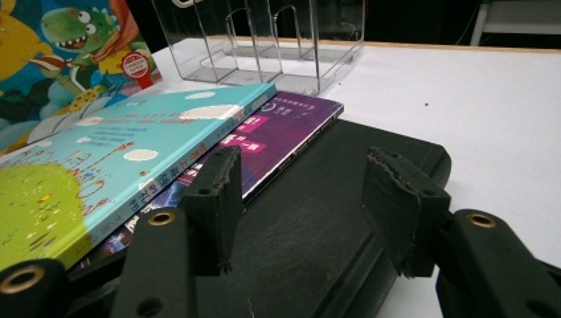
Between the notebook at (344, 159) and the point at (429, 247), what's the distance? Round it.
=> 11cm.
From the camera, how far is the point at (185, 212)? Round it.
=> 7cm.
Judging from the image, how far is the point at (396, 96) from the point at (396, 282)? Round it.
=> 21cm.
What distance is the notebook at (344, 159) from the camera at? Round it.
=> 18cm.
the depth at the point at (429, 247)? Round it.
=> 7cm.
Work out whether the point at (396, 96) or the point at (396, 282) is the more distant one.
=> The point at (396, 96).
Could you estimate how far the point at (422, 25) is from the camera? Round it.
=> 152cm.
